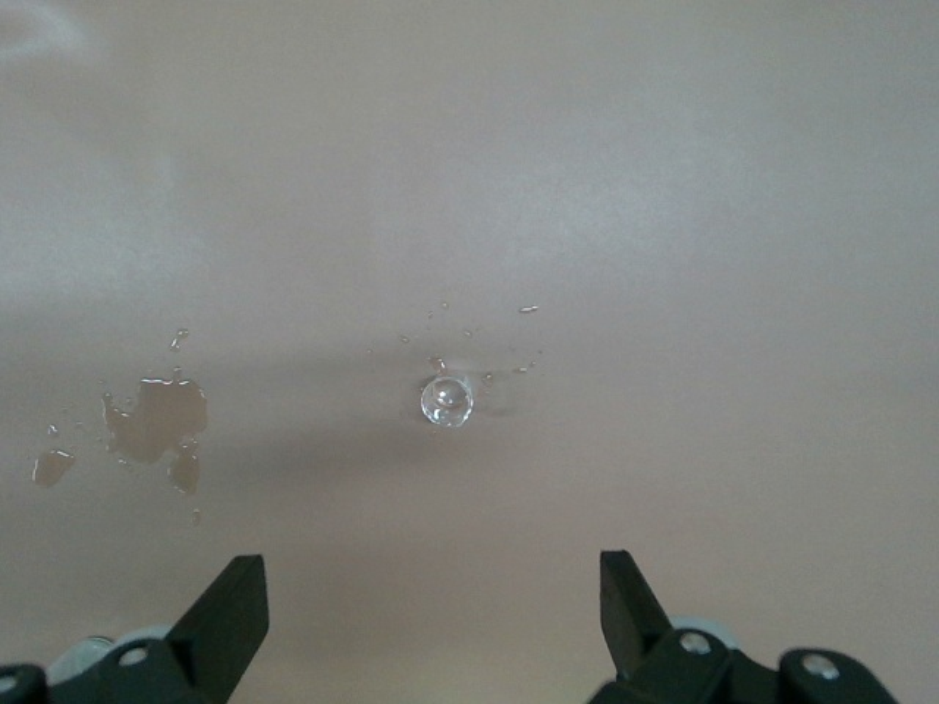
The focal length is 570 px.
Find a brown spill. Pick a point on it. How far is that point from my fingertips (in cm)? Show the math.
Where the fingertips would meet: pixel (435, 560), depth: about 16.4 cm
Brown spill: pixel (167, 417), depth: about 63.8 cm
Ahead = object depth - fingertip depth = 63.8 - 16.4 = 47.4 cm
Right of the fingertips: about -33.4 cm
Down from the fingertips: about 1.2 cm
Distance = sqrt(ahead^2 + right^2 + down^2) = sqrt(47.4^2 + (-33.4)^2 + 1.2^2) = 58.0 cm
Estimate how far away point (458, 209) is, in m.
0.598
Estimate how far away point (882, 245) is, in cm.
58.9
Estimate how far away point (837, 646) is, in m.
0.654
